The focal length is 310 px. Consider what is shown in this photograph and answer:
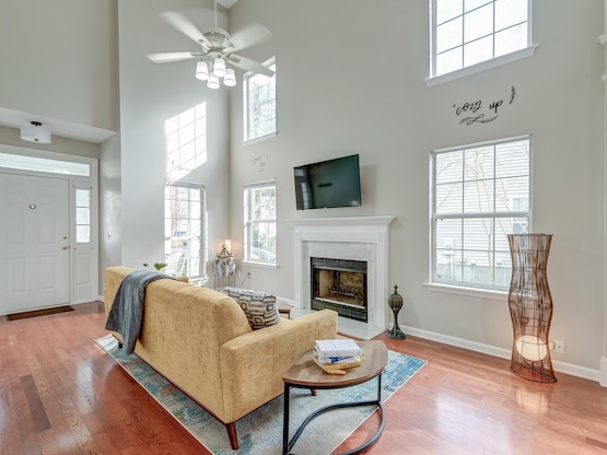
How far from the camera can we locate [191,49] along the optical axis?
17.8 ft

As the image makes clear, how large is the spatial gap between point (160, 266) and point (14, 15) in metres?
3.74

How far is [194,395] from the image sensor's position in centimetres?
207

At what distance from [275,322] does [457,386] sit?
5.52 ft

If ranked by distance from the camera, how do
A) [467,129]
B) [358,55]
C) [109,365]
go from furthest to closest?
[358,55] > [467,129] > [109,365]

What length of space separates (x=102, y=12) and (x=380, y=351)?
19.7ft

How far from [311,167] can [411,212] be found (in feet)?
5.18

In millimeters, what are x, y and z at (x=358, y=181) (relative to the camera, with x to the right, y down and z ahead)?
(695, -603, 4073)

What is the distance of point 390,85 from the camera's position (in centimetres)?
388

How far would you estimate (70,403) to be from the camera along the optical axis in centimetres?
223

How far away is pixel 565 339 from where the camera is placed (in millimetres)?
2899

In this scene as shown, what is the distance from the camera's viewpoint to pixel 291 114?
495 cm

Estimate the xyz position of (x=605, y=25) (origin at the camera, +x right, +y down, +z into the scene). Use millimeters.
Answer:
(2408, -1618, 2641)

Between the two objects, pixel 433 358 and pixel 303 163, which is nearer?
pixel 433 358

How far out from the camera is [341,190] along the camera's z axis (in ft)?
13.9

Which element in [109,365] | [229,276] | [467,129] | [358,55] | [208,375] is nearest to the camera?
[208,375]

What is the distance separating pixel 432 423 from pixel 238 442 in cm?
128

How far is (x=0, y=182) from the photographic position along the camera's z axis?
14.1 feet

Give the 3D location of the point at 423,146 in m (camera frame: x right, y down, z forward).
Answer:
(1.36, -0.93, 3.63)

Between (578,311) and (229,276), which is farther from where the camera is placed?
(229,276)

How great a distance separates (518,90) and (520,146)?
521 mm

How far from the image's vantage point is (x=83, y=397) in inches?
90.8

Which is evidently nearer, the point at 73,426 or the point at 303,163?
the point at 73,426
